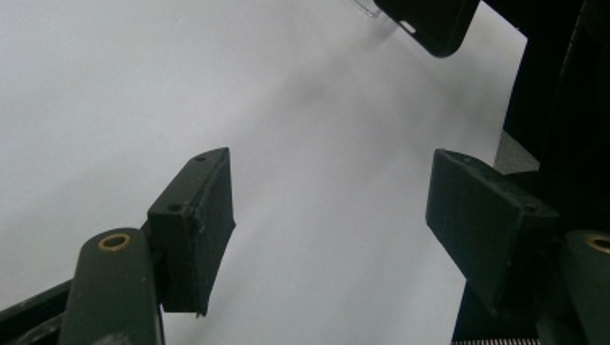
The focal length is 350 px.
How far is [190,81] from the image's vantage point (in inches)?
8.08

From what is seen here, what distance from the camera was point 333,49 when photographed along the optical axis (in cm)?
28.3

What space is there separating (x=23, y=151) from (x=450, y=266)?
0.235 m

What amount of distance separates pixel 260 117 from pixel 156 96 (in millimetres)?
60

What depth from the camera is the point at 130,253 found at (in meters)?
0.065

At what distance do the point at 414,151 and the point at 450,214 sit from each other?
0.580 ft

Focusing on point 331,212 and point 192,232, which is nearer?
point 192,232

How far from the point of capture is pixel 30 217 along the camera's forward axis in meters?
0.137

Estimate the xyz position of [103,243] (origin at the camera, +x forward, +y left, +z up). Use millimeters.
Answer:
(69, 40, -14)

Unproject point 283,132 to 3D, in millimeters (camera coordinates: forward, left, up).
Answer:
(217, 14, 25)

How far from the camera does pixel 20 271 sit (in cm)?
12.8

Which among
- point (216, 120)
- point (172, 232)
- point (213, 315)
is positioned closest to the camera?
point (172, 232)

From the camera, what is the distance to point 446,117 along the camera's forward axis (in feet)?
1.009

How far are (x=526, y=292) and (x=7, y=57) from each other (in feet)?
0.738

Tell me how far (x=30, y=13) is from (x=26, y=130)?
7.5cm

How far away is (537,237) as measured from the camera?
0.231 feet

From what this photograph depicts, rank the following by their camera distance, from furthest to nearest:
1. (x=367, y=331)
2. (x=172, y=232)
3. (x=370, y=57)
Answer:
(x=370, y=57) → (x=367, y=331) → (x=172, y=232)

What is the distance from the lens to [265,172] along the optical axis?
0.197 m

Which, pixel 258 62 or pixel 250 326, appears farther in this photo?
pixel 258 62

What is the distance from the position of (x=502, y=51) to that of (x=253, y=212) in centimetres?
39.8

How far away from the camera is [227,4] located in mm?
254

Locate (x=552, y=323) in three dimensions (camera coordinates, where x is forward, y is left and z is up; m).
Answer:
(0.067, -0.047, -0.028)
